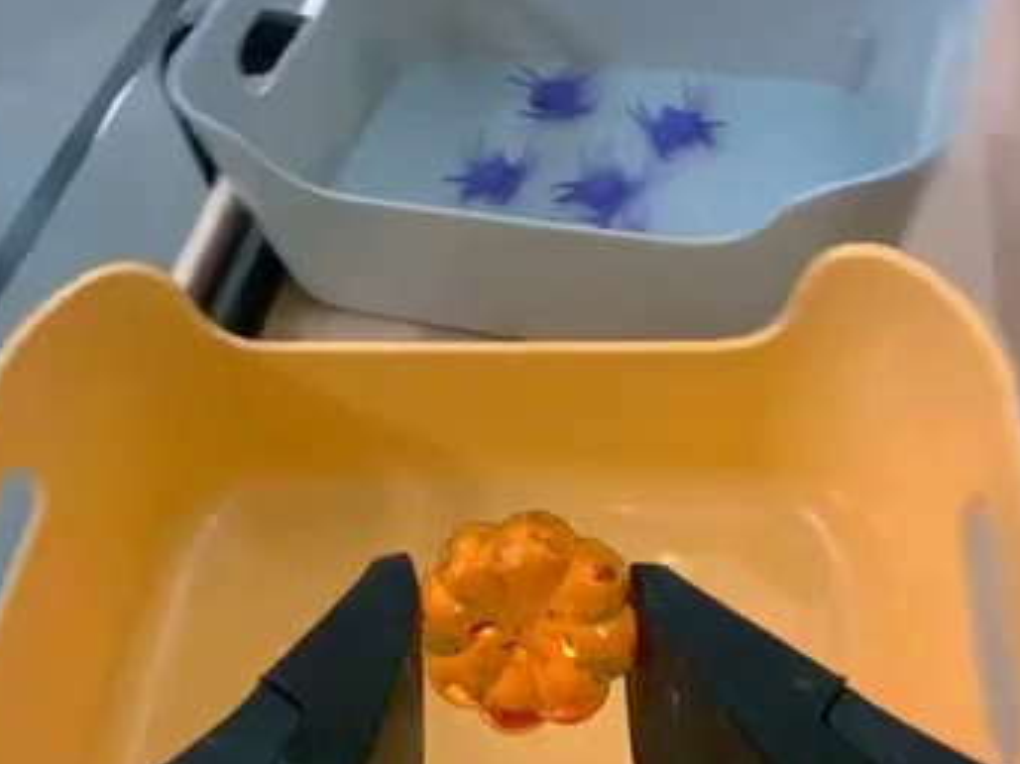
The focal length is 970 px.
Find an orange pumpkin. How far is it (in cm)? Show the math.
Pixel: (527, 610)
Edge pixels: (511, 521), (544, 720)
Apparent span = √((544 - 511)² + (720 - 521)²) = 202 px
True span ≈ 2.1 cm
Distance = focal length · true span / apparent span = 970 · 2.1 / 202 = 10.1 cm
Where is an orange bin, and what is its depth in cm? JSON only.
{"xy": [798, 459], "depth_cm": 22.7}
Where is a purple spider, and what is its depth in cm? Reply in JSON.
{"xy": [560, 99], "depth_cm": 33.7}
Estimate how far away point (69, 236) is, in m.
1.687
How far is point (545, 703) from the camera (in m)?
0.100
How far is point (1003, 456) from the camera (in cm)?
15.8
